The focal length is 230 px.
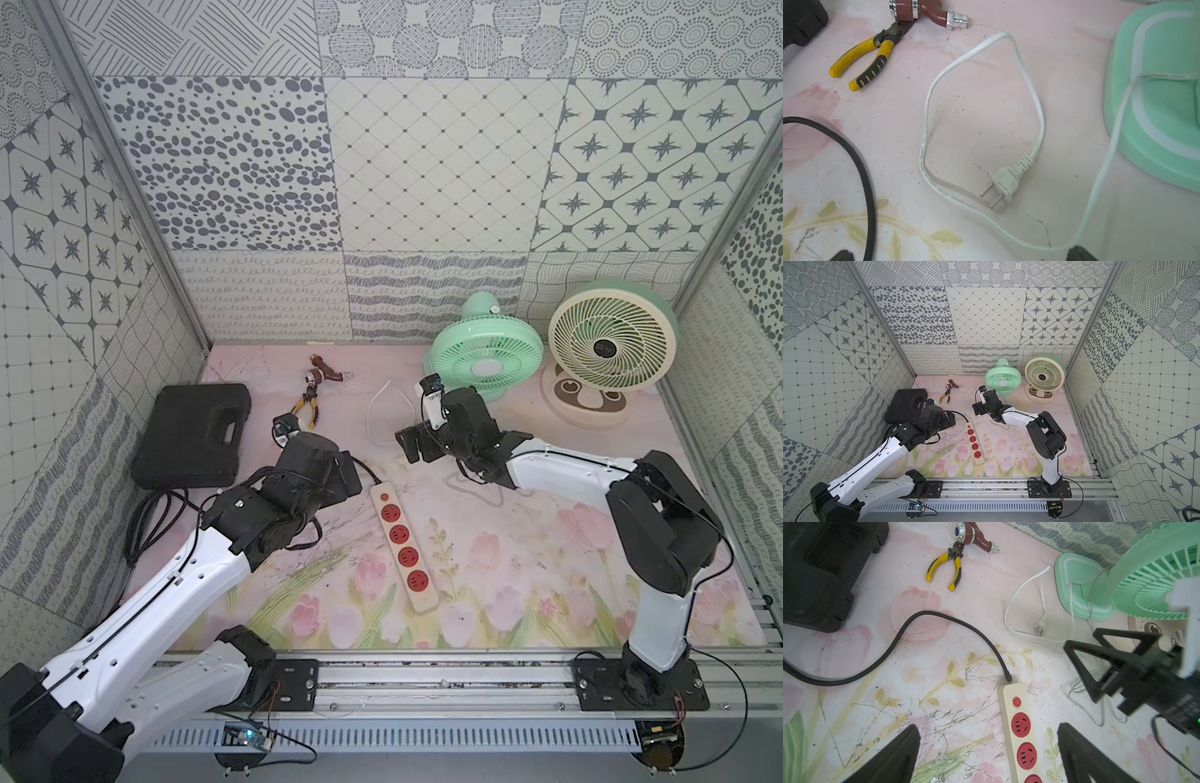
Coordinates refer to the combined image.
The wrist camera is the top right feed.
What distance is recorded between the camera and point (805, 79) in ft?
0.97

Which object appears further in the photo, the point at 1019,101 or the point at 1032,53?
the point at 1032,53

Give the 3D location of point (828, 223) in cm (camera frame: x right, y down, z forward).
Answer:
(-16.5, 8.8, 20.7)

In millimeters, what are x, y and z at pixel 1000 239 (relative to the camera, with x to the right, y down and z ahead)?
(7, 87, 200)

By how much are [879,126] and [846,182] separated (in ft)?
0.22

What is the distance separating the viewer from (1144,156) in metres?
0.21

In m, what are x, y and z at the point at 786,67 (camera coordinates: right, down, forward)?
(-0.319, -0.091, 0.309)

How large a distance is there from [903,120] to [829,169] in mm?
98

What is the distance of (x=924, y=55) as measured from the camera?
0.997 feet

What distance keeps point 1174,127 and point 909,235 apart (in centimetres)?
24.6

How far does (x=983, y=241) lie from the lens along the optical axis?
0.20 m

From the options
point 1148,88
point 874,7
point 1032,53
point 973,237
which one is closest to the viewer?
point 973,237

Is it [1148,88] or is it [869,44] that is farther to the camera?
[869,44]

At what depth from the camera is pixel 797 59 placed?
12.48 inches

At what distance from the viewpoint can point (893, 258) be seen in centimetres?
19.3

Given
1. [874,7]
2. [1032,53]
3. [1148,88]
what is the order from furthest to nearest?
[874,7], [1032,53], [1148,88]

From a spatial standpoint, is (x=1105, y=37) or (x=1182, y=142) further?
(x=1105, y=37)

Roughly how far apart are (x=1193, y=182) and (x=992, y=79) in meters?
0.20

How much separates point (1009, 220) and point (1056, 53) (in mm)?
193

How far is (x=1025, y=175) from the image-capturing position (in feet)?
0.73

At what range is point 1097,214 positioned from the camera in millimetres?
209

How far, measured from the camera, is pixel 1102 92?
0.861ft

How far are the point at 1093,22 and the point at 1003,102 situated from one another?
0.16 metres
